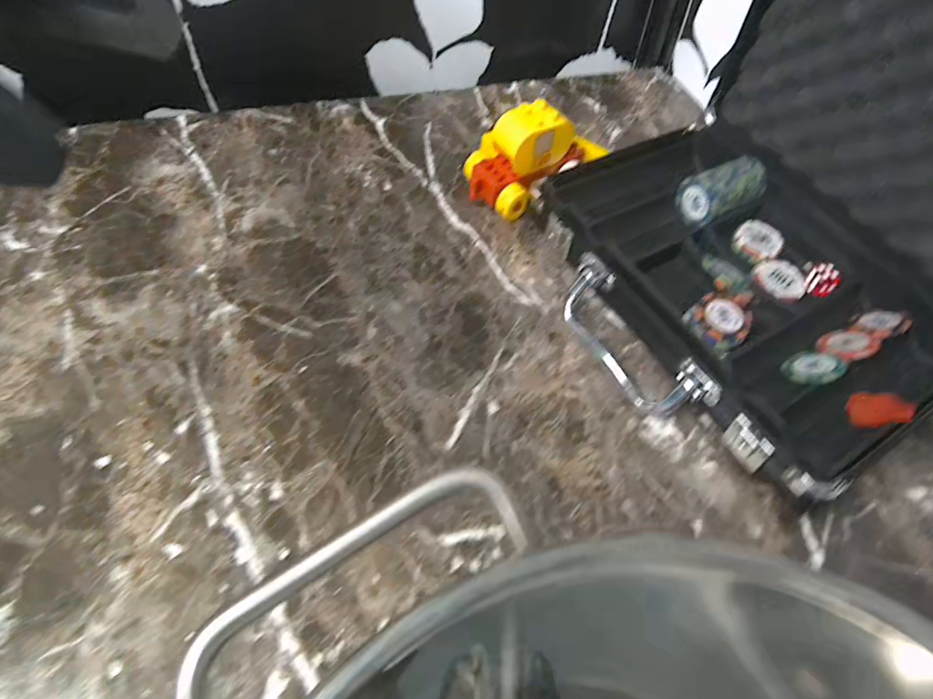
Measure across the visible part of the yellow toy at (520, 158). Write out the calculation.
Real size ≈ 9.9 cm
Edge pixels: (469, 195), (571, 123)
Size in pixels = sqrt((571 - 469)^2 + (195 - 123)^2) = 125 px
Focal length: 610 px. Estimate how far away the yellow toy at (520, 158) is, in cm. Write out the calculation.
Depth = focal length * real size / size in pixels = 610 * 9.9 / 125 = 48.3 cm
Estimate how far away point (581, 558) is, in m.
0.17
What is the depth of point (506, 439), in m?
0.39
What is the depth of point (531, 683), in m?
0.08
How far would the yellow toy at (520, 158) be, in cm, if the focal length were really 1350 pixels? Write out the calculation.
Depth = focal length * real size / size in pixels = 1350 * 9.9 / 125 = 106.9 cm
